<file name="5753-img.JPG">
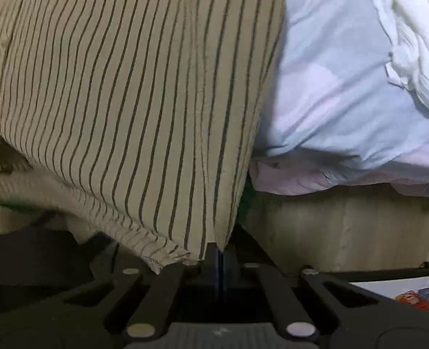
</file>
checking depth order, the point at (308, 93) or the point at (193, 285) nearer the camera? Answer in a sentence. The point at (193, 285) is the nearer one.
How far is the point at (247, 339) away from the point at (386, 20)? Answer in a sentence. The distance is about 29.9 cm.
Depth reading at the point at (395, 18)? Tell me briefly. Close to 20.0 cm.
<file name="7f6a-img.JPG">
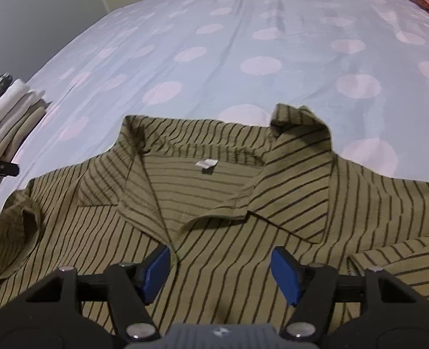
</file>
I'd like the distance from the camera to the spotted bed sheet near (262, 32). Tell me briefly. Estimated at 52.2 cm.
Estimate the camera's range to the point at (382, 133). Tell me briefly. Somewhere near 27.6 cm.
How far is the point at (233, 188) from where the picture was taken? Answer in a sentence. It's roughly 27.5 cm from the lens.
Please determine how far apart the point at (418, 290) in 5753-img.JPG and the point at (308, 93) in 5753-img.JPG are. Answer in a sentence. That's roughly 73.1 cm.
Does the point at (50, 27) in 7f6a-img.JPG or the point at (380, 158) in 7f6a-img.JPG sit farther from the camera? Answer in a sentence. The point at (50, 27) in 7f6a-img.JPG is further away.
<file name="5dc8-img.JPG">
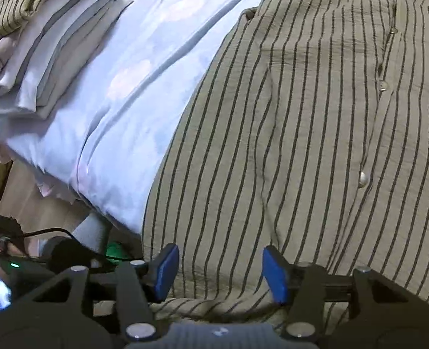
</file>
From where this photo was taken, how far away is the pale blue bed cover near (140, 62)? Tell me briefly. Roughly 29.1 cm.
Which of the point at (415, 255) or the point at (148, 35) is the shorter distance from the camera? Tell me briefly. Looks like the point at (415, 255).
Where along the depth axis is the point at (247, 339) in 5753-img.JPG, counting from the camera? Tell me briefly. Depth: 5.2 cm.
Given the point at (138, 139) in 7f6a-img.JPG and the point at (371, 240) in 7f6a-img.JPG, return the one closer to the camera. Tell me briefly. The point at (371, 240) in 7f6a-img.JPG, it seems.
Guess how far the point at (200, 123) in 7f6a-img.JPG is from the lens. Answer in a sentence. Its depth is about 35.2 cm.
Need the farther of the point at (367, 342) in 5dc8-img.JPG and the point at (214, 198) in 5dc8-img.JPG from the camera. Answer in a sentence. The point at (214, 198) in 5dc8-img.JPG lies farther out.
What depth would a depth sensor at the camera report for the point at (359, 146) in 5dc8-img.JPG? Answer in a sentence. That's 17.4 cm.
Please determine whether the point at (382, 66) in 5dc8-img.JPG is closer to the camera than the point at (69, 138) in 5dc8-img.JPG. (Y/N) Y
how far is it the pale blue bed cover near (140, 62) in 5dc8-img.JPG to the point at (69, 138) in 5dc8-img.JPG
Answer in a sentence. I'd say 13.1 cm.
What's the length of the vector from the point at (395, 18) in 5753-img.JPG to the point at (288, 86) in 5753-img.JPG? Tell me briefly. About 14.8 cm, straight-line.
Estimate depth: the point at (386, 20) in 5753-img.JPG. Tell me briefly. 20.4 cm.
